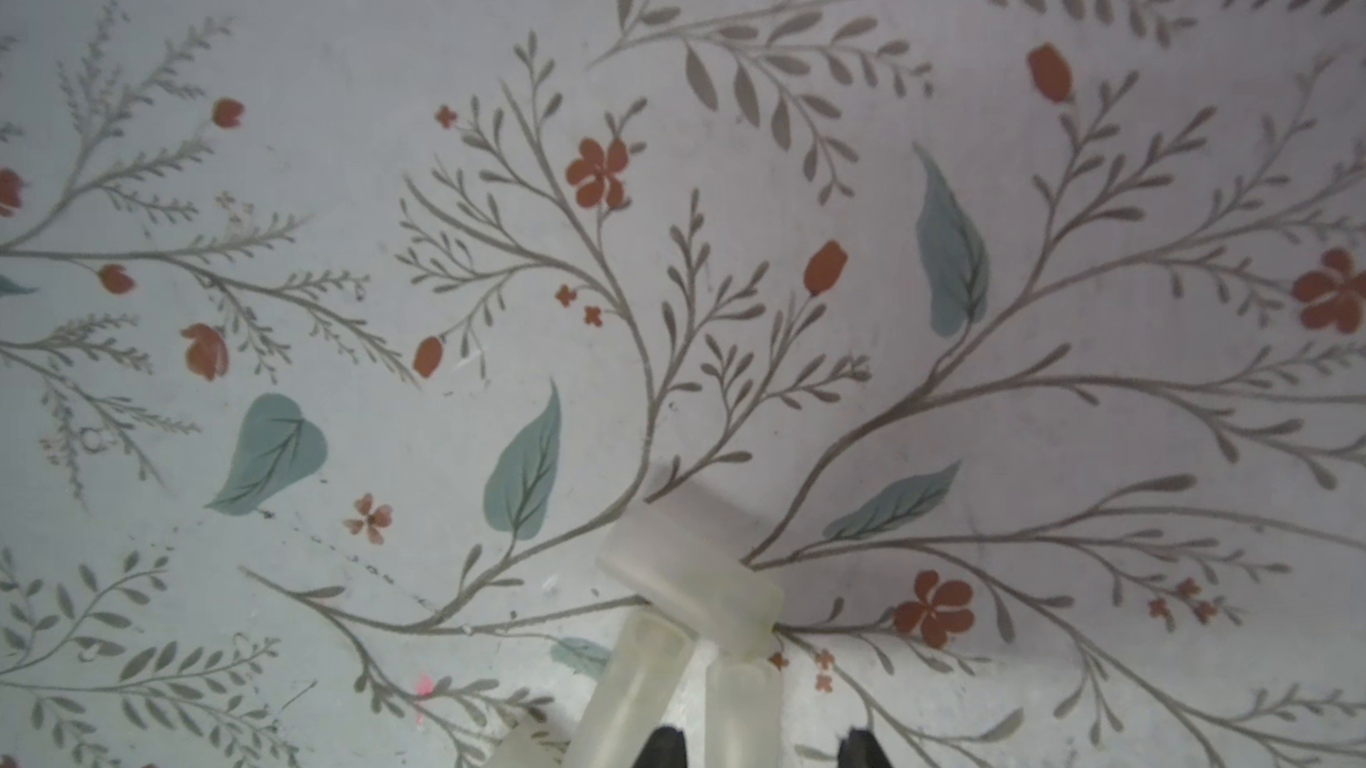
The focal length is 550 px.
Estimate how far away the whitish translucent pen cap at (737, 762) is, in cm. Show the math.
Physical size ≈ 1.6 cm
Endpoints: (703, 761), (776, 765)
Size in pixels = √((776 - 703)² + (765 - 761)²) = 73 px
Distance from the camera = focal length · physical size / size in pixels = 550 · 1.6 / 73 = 12.1 cm
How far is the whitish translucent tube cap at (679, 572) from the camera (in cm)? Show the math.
Physical size ≈ 3.8 cm
Endpoints: (614, 531), (770, 630)
Size in pixels = √((770 - 614)² + (630 - 531)²) = 185 px
Distance from the camera = focal length · physical size / size in pixels = 550 · 3.8 / 185 = 11.3 cm
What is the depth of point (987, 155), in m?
0.10
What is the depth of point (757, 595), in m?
0.12
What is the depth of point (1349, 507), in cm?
10.6
